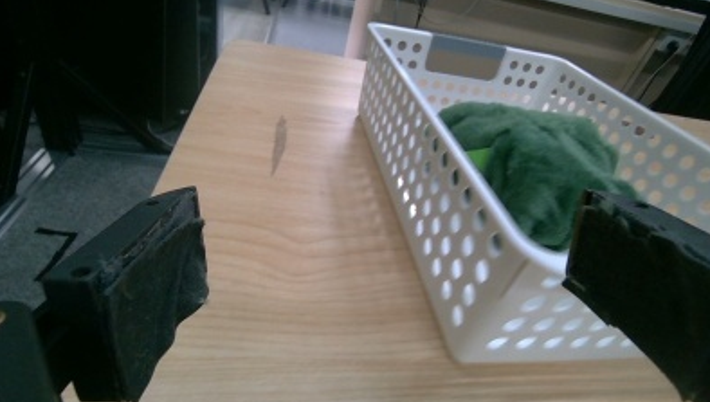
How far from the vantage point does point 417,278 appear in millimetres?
227

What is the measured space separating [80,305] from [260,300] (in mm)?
138

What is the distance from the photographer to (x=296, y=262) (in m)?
0.215

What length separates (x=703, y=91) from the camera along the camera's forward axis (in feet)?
4.203

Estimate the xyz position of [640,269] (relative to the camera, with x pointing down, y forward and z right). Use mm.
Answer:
(13, 76, 55)

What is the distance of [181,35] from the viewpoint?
114.1 centimetres

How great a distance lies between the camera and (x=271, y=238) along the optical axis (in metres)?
0.225

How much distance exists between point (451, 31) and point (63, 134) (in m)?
1.344

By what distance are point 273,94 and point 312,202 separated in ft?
0.535

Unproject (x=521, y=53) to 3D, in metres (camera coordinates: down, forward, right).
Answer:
(-0.144, 0.382, 0.162)

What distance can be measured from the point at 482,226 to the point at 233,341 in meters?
0.118

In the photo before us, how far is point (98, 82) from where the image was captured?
1148 mm

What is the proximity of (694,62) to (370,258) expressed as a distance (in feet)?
5.220

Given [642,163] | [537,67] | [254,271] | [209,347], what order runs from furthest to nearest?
1. [537,67]
2. [642,163]
3. [254,271]
4. [209,347]

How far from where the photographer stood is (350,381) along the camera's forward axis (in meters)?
0.169

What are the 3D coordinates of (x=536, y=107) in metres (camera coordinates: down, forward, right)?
(-0.099, 0.414, 0.191)

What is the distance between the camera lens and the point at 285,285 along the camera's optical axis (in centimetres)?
20.0

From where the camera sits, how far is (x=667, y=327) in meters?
0.072

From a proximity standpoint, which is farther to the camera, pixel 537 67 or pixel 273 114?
pixel 537 67

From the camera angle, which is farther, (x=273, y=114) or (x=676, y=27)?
(x=676, y=27)

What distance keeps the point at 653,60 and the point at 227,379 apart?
197.1 centimetres

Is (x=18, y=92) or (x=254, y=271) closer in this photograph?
(x=254, y=271)

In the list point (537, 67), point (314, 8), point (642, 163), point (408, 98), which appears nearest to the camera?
point (408, 98)
